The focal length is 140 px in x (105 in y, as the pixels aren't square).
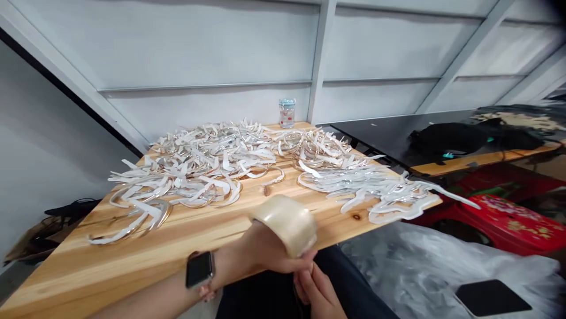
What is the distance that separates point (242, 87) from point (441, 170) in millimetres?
899

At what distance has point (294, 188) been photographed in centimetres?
36.9

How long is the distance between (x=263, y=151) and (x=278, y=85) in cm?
47.7

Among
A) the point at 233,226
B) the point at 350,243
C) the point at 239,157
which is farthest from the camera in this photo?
the point at 350,243

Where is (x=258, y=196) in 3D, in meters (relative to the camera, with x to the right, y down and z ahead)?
(-0.064, 0.121, 0.349)

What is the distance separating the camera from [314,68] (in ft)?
2.17

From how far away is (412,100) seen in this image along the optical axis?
3.152 feet

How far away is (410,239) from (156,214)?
91.8cm

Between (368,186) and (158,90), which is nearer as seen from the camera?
(368,186)

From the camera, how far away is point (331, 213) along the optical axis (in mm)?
304

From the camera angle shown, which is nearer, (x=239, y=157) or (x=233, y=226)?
(x=233, y=226)

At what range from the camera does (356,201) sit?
327 mm

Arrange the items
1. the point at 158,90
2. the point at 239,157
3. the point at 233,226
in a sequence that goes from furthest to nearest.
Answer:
the point at 158,90
the point at 239,157
the point at 233,226

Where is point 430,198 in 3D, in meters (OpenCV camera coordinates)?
(0.352, 0.123, 0.336)

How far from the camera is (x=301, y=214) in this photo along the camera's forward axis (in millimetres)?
205

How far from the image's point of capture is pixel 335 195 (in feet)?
1.12

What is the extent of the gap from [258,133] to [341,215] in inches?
21.30

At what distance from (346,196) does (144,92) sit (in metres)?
0.92

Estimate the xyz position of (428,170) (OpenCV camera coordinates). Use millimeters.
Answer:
(473, 45, 458)

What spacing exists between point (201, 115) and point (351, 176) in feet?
2.41

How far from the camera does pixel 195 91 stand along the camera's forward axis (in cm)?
62.4

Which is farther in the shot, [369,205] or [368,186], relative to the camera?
[368,186]

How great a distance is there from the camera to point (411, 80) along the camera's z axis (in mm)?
830
